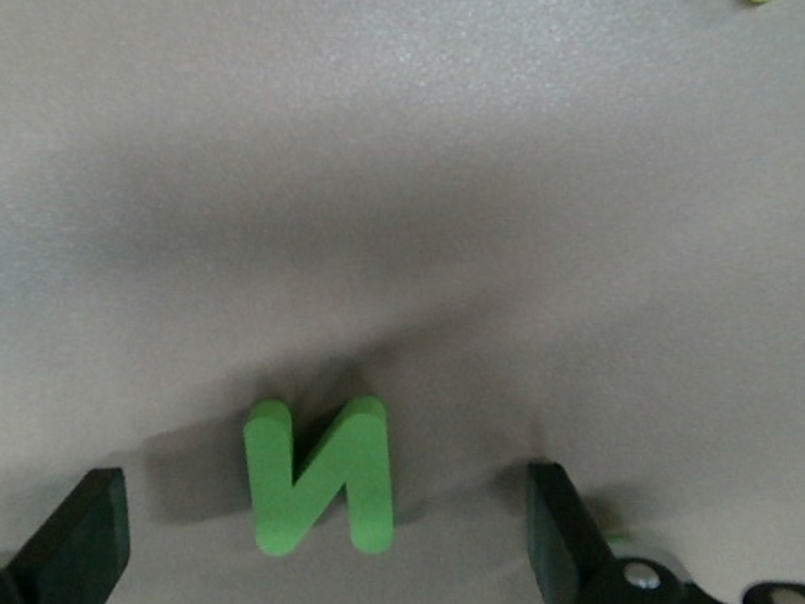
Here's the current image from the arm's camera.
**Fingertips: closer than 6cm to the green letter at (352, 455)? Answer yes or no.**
yes

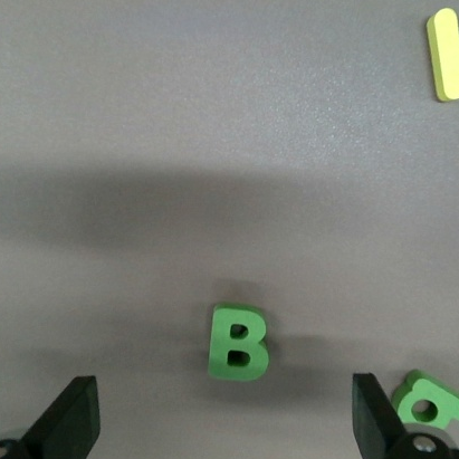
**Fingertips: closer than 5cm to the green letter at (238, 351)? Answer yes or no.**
yes

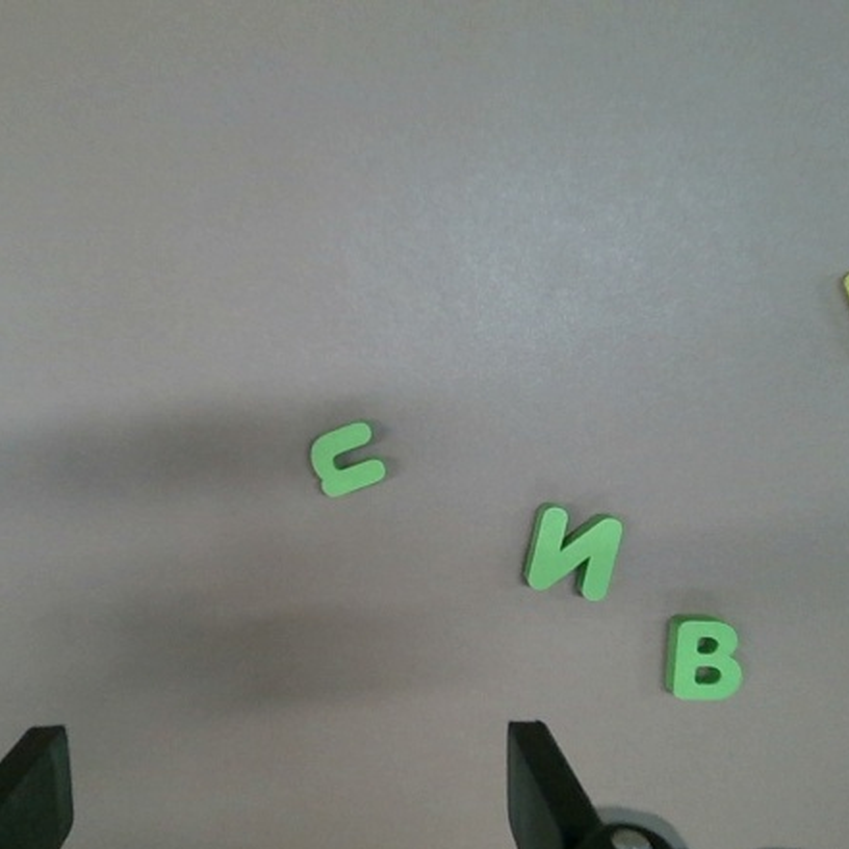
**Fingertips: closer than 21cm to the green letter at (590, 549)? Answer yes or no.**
yes

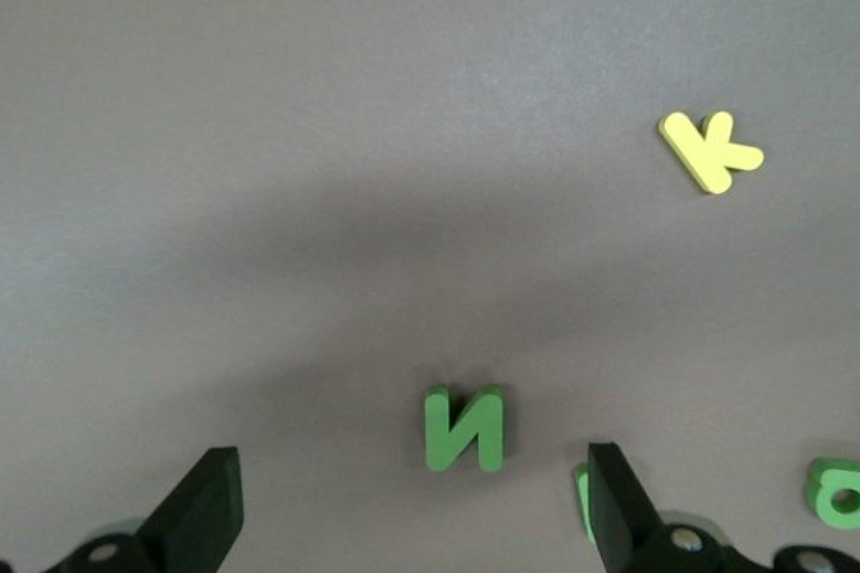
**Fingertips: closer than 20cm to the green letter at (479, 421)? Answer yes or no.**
yes

